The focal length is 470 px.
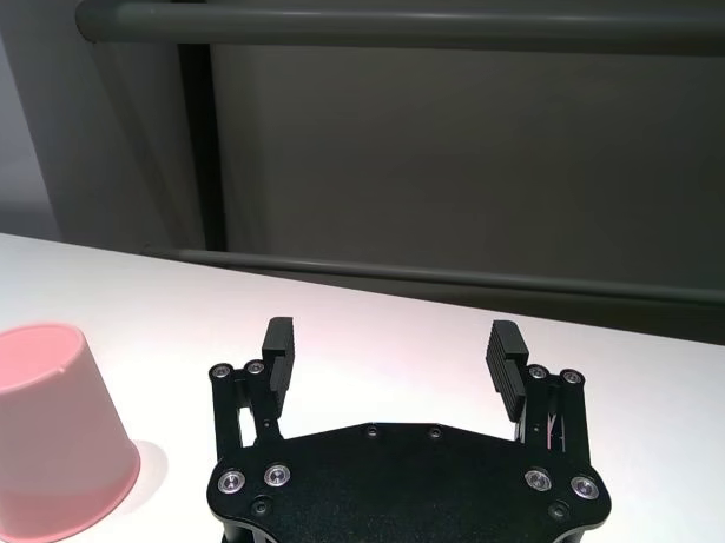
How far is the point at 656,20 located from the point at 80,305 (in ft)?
2.16

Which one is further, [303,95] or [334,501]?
[303,95]

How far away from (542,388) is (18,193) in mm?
655

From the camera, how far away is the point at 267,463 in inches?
4.25

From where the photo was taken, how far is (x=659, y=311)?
845mm

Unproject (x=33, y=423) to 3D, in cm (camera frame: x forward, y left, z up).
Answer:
(18.4, 13.2, -6.1)

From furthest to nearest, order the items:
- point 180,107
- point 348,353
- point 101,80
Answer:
point 180,107 > point 101,80 > point 348,353

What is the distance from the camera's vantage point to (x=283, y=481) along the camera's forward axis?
0.340 feet

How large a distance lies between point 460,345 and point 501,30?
1.302 ft

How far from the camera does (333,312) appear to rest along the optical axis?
394 mm

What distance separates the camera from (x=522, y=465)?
10.8 cm

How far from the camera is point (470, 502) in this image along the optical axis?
0.325 feet

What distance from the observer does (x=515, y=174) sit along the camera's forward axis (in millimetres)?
808

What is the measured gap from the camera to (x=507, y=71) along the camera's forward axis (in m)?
0.74

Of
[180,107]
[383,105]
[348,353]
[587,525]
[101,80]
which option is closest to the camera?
[587,525]

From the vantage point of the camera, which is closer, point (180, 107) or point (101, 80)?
point (101, 80)

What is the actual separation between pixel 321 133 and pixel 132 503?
70.4 centimetres

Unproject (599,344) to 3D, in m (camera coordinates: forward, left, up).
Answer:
(0.360, -0.185, -0.057)

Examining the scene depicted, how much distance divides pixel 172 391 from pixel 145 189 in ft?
1.83

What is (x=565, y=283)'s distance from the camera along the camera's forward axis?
2.338 ft

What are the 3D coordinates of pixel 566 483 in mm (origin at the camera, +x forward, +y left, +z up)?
(104, -46, -48)

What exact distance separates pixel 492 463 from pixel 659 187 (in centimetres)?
84.1

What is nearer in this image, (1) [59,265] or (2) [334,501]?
(2) [334,501]
